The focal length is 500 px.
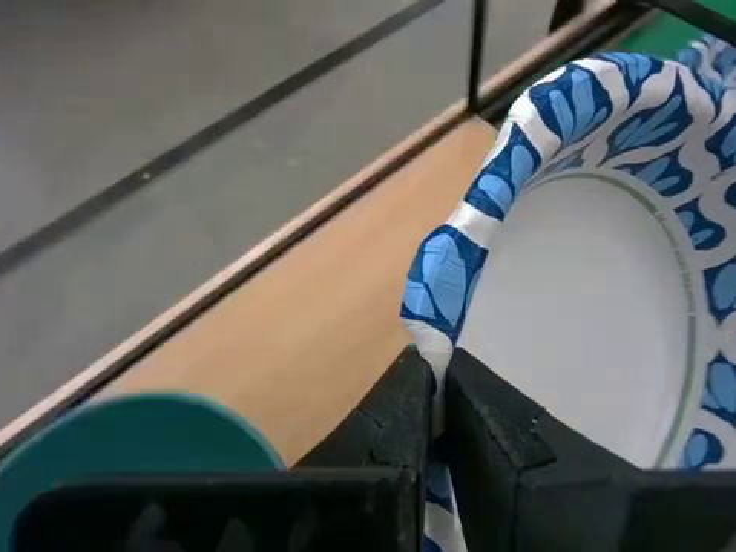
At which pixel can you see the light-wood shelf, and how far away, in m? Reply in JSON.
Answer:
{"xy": [296, 331], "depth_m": 0.309}

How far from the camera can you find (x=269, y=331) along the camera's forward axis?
0.31m

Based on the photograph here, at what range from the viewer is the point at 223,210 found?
139.9cm

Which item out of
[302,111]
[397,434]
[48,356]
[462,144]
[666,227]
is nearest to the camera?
[397,434]

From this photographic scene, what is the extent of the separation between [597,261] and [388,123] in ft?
4.64

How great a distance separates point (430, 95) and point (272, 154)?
517 millimetres

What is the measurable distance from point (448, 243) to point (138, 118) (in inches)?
69.63

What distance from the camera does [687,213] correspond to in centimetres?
16.0

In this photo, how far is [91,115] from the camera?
165.7 centimetres

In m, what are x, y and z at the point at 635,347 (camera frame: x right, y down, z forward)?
(0.091, 0.024, 0.164)

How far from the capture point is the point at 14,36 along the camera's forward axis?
1.93m

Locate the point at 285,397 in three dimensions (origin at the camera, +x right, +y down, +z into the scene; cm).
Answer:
(-4.8, 7.1, 29.2)

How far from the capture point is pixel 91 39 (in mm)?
1867

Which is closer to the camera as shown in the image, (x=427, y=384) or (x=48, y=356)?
(x=427, y=384)

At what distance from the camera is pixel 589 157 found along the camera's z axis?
0.453 feet

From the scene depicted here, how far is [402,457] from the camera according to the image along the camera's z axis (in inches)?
2.39

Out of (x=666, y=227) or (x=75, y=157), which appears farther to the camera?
(x=75, y=157)

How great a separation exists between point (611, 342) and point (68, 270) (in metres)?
1.50
